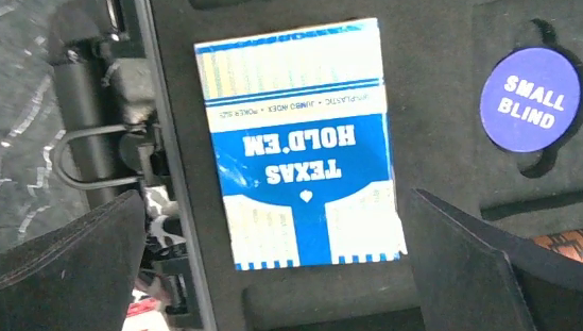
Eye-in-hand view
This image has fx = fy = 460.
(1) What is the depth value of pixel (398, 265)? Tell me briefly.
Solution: The camera depth at pixel (398, 265) is 0.229 metres.
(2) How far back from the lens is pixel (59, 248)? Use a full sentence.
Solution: From where the picture was taken, pixel (59, 248) is about 0.095 metres away.
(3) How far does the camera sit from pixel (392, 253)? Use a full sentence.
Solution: In this image, the depth of pixel (392, 253) is roughly 0.184 metres.
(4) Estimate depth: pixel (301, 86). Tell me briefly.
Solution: Along the camera's viewing axis, pixel (301, 86) is 0.166 metres out.
